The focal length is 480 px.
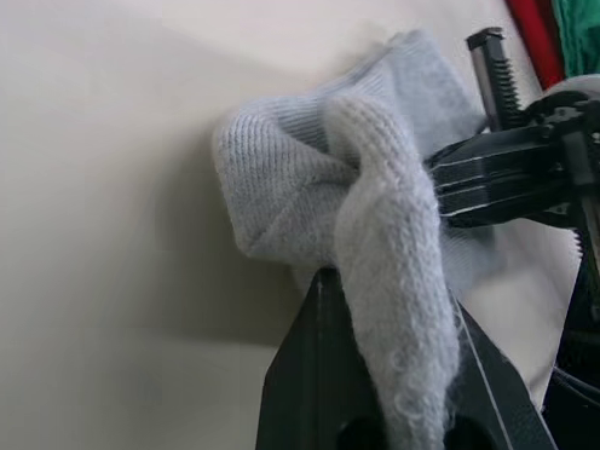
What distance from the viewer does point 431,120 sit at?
17.0 cm

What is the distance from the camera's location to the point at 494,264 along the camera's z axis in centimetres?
20.0

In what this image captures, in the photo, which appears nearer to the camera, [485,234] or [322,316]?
[322,316]

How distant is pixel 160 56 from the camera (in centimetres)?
10.7

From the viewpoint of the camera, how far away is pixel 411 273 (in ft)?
0.196

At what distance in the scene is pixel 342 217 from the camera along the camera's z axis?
0.223ft

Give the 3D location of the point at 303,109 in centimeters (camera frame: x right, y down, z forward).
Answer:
(0.1, -2.5, 10.2)

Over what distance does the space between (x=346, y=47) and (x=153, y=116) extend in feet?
0.293

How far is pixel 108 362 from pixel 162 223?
0.092 ft

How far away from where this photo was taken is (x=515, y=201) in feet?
0.524

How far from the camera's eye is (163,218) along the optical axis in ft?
0.319

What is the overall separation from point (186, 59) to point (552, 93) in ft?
0.523

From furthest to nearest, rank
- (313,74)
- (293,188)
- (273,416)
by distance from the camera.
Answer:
(313,74) → (293,188) → (273,416)

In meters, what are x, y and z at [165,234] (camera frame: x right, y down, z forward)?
(-0.027, 0.002, 0.097)

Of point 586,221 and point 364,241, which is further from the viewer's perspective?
point 586,221

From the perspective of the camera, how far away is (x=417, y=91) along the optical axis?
6.76 inches

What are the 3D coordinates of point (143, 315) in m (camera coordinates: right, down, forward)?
(-0.030, 0.017, 0.091)

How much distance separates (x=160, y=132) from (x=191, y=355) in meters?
0.046

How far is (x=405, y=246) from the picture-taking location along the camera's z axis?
6.0cm

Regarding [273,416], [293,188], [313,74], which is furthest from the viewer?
[313,74]

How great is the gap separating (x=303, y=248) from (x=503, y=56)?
0.499 feet

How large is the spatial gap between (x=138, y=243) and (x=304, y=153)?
3.6cm

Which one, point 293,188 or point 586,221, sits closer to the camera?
point 293,188
